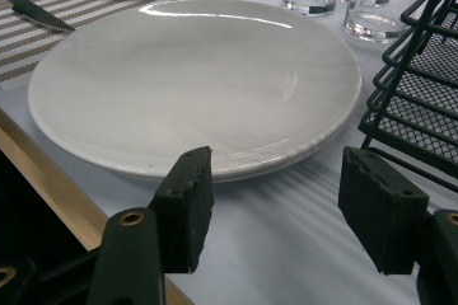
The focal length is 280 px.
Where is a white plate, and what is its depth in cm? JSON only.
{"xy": [192, 75], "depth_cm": 20.1}
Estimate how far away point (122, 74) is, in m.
0.196
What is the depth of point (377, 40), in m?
0.243
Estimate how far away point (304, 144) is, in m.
0.130
